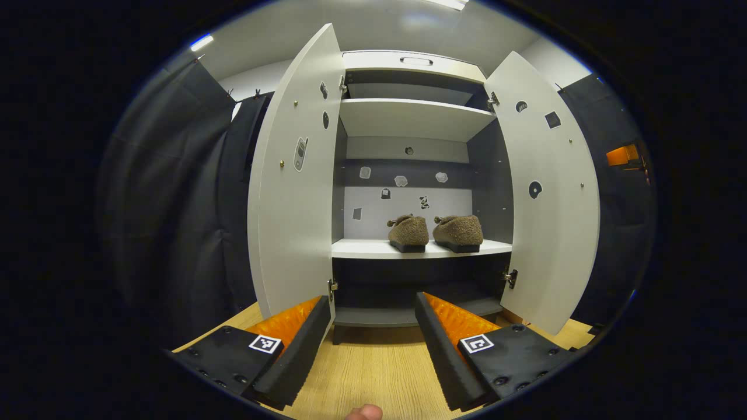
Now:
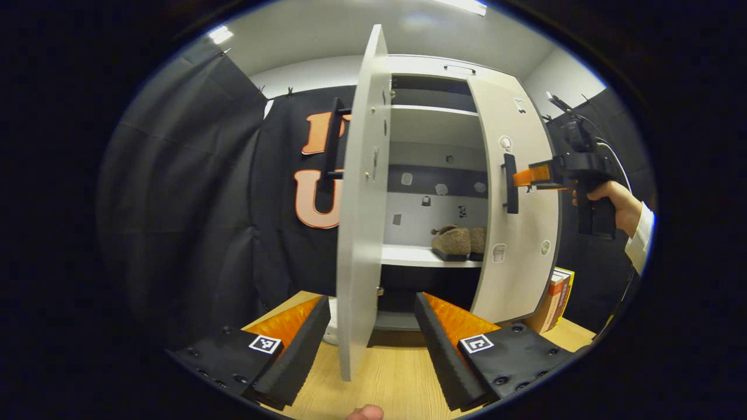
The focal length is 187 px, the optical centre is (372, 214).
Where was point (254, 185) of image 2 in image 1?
[218, 186]
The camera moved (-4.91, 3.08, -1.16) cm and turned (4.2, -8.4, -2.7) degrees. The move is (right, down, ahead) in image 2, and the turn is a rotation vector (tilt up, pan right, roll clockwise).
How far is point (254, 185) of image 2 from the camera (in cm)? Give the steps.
Same point in image 1: (218, 186)
Lens distortion: too large to triangulate
Depth ≈ 86.3 cm
